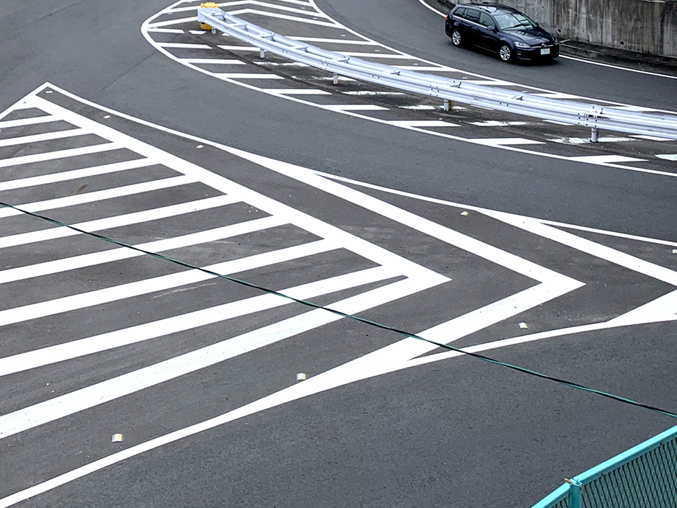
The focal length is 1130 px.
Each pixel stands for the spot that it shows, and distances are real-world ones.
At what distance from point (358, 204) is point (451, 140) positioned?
4.54 m

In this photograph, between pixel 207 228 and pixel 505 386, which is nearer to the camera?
pixel 505 386

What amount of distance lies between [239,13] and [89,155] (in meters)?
15.3

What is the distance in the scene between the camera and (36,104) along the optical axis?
26.2m

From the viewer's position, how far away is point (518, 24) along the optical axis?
3116 cm

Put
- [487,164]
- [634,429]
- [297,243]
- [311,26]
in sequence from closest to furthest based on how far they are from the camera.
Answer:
[634,429] → [297,243] → [487,164] → [311,26]

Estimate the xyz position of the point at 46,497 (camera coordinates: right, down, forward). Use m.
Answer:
(-2.75, 2.30, 10.85)

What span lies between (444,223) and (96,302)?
19.6ft

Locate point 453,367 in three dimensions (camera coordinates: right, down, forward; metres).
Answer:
(1.37, 1.35, 13.40)

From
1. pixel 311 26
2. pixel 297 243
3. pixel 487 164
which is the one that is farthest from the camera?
pixel 311 26

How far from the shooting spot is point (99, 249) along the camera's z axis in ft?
58.2

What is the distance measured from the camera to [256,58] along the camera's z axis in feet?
102

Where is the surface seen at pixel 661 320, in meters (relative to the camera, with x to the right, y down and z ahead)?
(4.24, 0.87, 14.64)

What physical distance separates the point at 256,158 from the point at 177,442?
1105 cm

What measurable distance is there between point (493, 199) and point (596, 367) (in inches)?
271

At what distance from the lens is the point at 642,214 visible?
1883cm

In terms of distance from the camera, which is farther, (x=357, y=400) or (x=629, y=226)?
(x=629, y=226)

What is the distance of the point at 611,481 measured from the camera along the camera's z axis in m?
7.48

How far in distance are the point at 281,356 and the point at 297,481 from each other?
308 centimetres

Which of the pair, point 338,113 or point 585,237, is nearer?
point 585,237

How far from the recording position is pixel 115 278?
16544mm

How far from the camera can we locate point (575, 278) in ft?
53.1

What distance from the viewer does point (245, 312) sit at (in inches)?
600
